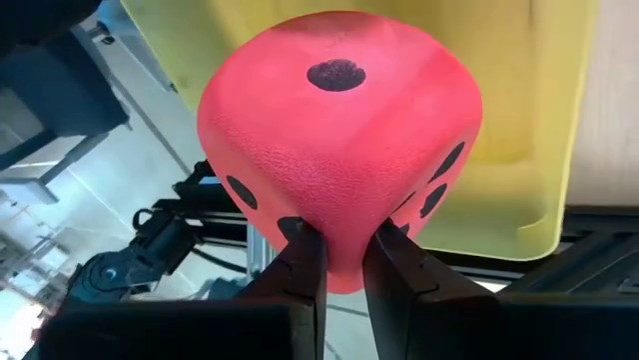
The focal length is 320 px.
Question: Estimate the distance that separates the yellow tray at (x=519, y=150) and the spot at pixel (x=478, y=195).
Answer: roughly 3.8 cm

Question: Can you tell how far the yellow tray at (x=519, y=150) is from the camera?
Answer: roughly 19.3 cm

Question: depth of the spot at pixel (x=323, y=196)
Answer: roughly 8.6 cm

